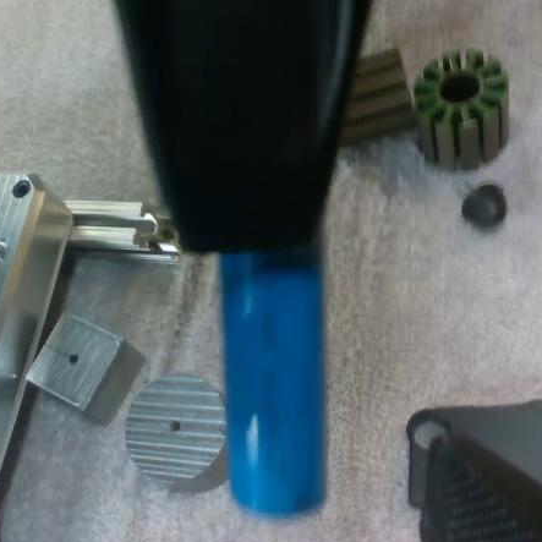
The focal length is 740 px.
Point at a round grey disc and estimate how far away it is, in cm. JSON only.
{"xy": [175, 426], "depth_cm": 33.3}
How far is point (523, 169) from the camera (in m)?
0.349
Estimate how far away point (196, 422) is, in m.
0.329
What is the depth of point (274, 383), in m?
0.125
